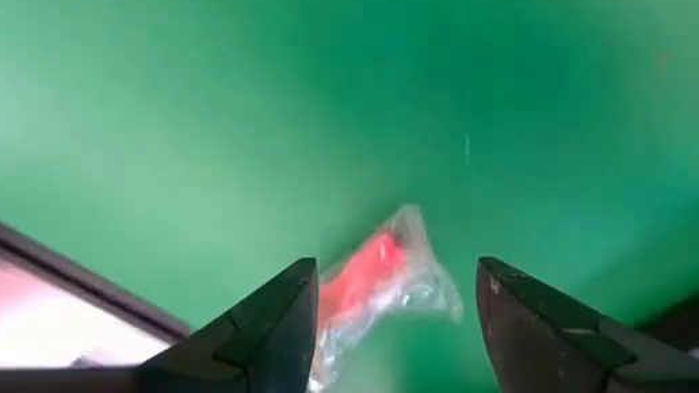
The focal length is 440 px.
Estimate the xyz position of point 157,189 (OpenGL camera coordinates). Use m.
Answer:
(-0.067, 0.003, -0.155)

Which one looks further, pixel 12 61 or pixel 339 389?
pixel 339 389

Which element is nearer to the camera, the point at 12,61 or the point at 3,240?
the point at 12,61

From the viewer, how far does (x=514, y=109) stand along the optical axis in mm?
118

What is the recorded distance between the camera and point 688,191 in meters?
0.122

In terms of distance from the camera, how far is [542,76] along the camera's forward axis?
11.3cm

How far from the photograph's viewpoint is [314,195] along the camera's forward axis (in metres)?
0.146

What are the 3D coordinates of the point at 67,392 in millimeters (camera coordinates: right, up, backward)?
(-23, -16, -36)

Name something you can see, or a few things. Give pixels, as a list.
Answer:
- clear-wrapped red candy (377, 278)

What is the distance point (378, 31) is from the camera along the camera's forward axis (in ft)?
0.374

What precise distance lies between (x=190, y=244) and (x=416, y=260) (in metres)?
0.085

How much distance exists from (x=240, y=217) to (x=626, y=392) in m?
0.126

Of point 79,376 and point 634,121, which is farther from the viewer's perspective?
point 634,121

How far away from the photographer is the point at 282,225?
15.5 cm

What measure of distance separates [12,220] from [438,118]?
169mm

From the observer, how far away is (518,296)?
85mm

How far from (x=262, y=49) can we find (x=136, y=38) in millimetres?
37

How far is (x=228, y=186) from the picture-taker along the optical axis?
15.0 centimetres
